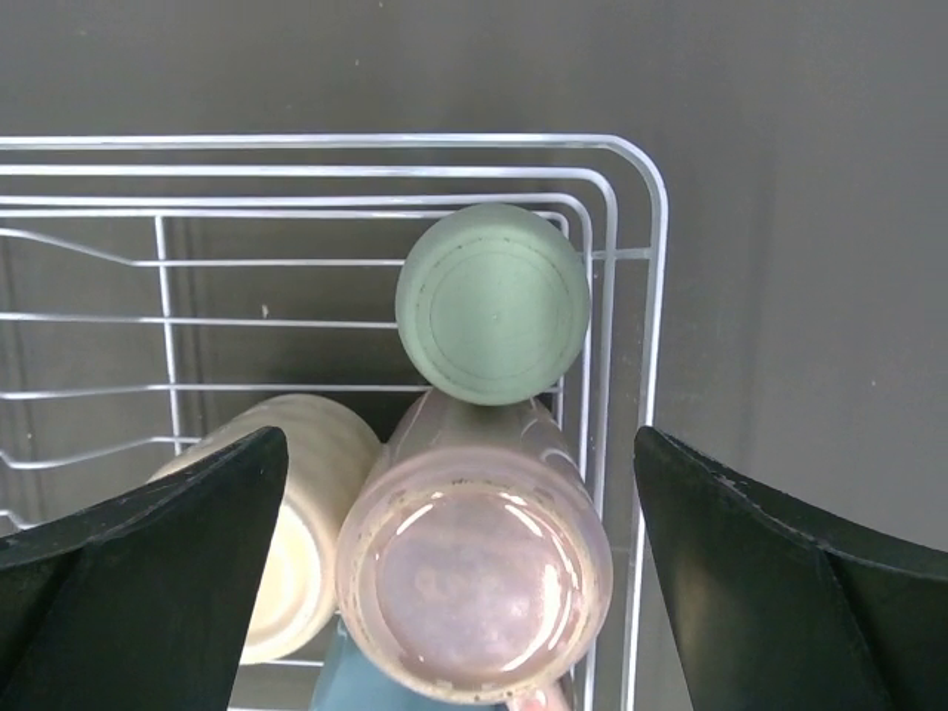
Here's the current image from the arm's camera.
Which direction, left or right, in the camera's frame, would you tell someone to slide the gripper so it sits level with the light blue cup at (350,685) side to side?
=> Left.
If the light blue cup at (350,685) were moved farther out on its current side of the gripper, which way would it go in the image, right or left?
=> Left.
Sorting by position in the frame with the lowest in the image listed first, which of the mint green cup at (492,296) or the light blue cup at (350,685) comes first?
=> The light blue cup.
